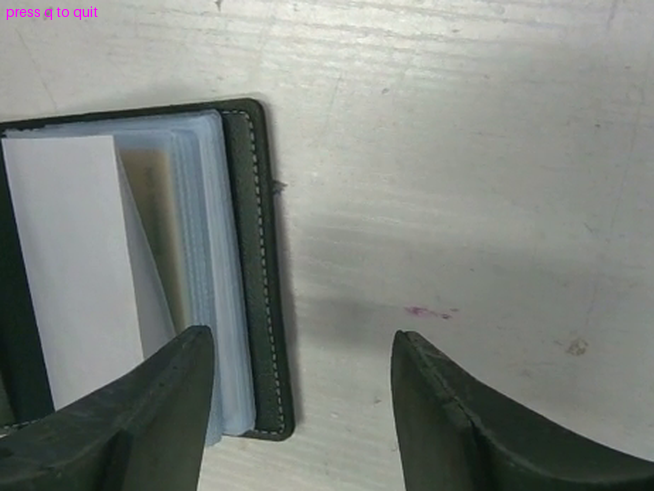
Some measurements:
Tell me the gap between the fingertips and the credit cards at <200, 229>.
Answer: 4.7 centimeters.
